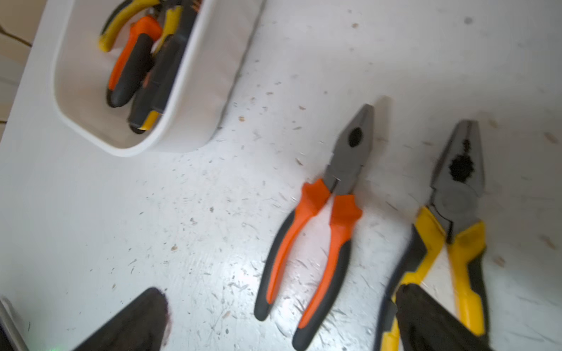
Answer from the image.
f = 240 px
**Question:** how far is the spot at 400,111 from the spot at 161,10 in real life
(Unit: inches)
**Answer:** 9.8

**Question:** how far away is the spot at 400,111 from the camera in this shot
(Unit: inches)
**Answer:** 6.3

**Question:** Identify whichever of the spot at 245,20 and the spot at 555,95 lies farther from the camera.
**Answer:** spot at 245,20

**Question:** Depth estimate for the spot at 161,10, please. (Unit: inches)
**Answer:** 9.4

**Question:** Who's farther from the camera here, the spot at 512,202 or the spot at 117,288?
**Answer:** spot at 117,288

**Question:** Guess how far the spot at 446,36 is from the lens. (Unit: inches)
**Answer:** 6.0

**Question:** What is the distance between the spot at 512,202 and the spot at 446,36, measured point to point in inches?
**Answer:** 4.0

